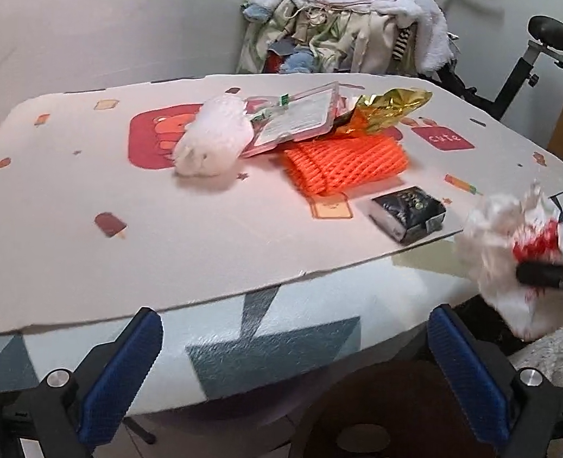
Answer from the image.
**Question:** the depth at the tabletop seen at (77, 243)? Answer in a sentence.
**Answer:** Relative to the camera, the tabletop seen at (77, 243) sits at a depth of 0.246 m.

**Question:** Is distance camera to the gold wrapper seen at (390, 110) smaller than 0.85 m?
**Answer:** Yes

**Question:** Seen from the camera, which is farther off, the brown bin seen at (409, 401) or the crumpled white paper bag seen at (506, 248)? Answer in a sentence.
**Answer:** Of the pair the brown bin seen at (409, 401) and the crumpled white paper bag seen at (506, 248), the one farther out is the brown bin.

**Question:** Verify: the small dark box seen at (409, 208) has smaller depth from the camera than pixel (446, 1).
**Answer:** Yes

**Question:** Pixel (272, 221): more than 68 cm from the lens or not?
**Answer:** No

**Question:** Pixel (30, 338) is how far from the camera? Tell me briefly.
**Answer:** Pixel (30, 338) is at a depth of 0.176 m.

